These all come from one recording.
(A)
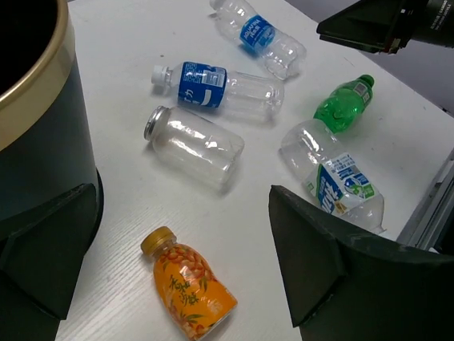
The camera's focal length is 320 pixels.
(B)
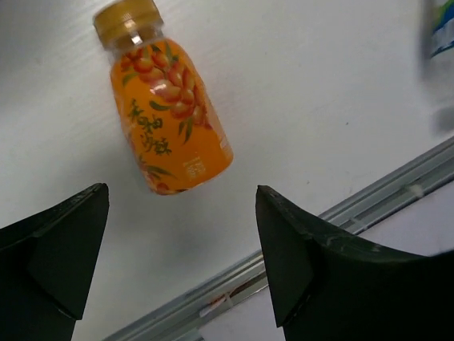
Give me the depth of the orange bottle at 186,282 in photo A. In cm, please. 31.5
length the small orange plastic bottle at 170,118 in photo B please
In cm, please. 11.6
